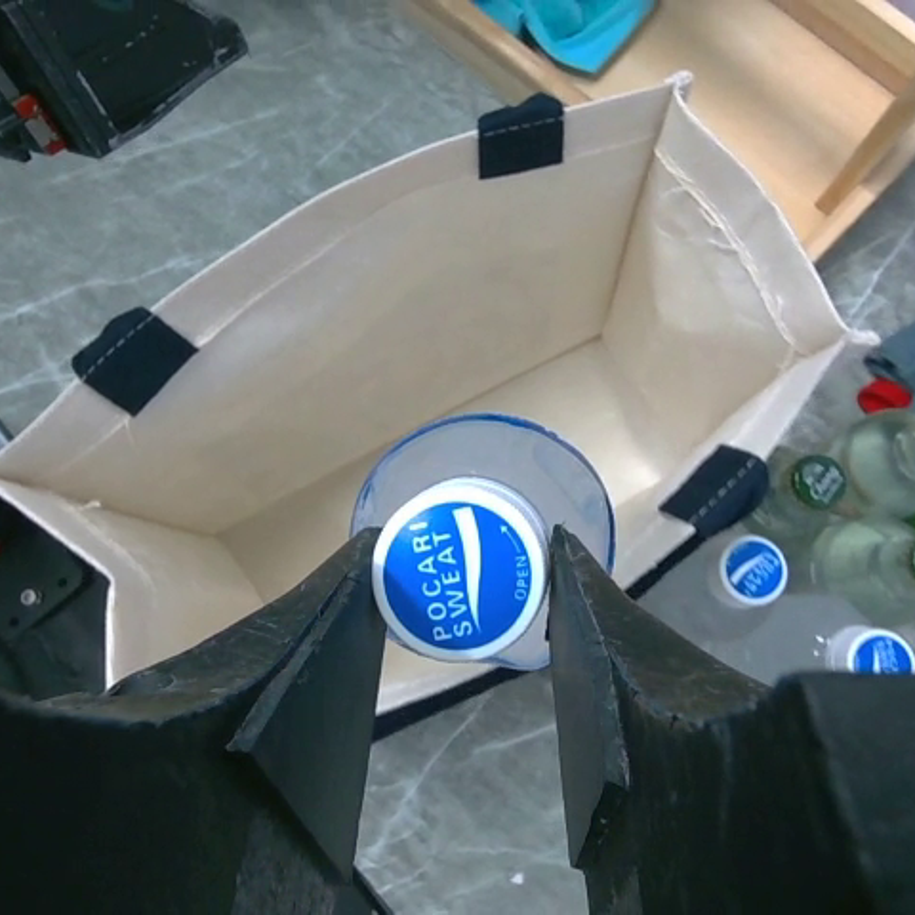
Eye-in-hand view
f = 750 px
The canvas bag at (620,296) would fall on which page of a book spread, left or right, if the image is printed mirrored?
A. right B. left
B.
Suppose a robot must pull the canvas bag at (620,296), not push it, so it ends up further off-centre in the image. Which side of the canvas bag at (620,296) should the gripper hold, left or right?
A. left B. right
B.
